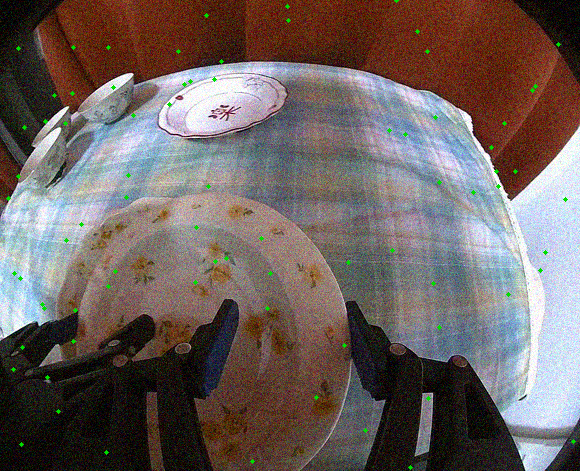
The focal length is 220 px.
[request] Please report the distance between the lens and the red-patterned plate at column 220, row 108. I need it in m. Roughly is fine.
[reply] 0.27 metres.
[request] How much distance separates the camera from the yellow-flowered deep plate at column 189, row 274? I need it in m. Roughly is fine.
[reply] 0.14 metres.
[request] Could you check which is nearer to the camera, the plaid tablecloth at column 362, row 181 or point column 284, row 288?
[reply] Point column 284, row 288.
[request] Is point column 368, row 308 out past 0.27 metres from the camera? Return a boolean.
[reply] False
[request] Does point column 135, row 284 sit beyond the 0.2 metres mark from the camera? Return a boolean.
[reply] False
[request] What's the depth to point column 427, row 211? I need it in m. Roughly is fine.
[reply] 0.22 metres.
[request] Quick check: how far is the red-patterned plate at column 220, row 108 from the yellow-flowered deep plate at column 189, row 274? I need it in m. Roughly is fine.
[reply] 0.26 metres.
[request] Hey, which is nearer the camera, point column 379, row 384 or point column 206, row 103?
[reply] Point column 379, row 384.
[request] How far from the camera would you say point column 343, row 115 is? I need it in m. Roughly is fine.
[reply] 0.28 metres.
